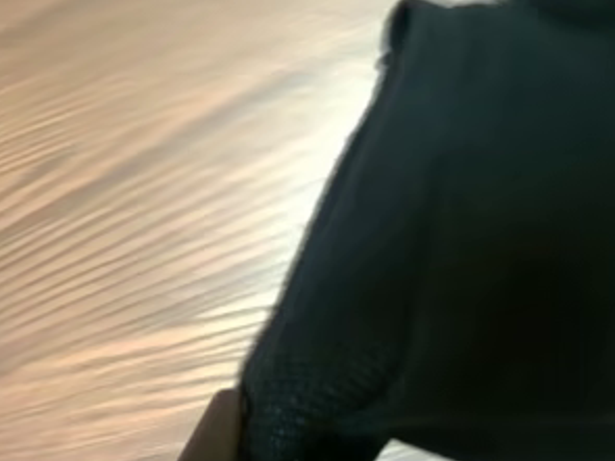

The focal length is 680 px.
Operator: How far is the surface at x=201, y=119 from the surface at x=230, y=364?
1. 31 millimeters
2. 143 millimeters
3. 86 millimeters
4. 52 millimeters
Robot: 2
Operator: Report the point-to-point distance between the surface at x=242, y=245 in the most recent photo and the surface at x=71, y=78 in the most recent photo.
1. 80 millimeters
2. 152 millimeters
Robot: 2
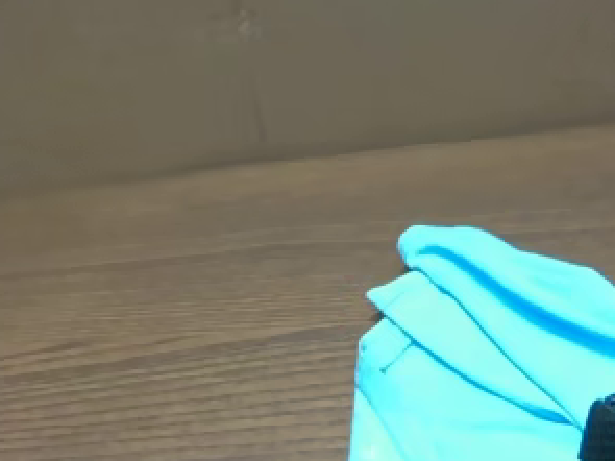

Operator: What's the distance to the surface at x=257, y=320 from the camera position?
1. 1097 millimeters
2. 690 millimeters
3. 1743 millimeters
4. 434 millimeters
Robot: 4
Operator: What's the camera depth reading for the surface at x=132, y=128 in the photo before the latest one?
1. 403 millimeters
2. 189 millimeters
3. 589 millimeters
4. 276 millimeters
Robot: 1
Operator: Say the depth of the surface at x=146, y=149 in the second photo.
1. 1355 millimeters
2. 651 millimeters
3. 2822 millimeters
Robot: 2
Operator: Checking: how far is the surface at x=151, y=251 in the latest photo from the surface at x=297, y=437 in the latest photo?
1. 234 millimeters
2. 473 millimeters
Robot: 1
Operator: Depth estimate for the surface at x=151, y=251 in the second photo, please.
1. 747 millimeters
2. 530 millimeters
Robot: 2
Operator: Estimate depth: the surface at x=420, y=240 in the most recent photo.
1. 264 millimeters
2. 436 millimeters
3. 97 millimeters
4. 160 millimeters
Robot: 2
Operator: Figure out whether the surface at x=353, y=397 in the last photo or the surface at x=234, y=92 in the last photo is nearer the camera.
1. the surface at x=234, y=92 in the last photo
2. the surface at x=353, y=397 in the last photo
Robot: 2
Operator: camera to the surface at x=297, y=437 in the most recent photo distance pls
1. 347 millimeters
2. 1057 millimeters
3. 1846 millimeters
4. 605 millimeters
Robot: 1
